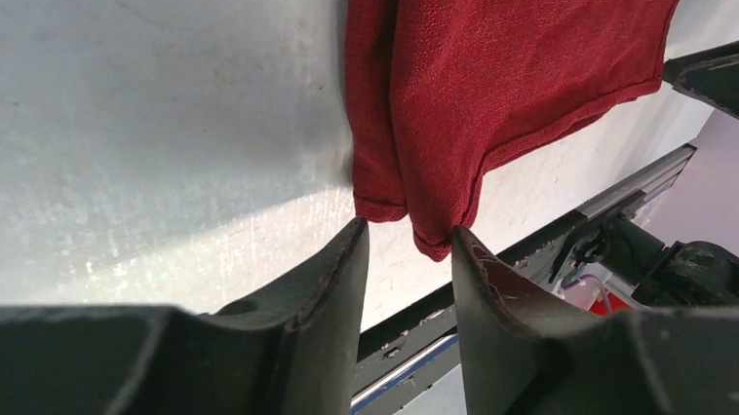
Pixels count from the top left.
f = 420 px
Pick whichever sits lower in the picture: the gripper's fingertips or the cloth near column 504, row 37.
the gripper's fingertips
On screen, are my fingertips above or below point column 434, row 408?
above
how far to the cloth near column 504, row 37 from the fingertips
about 8.8 cm
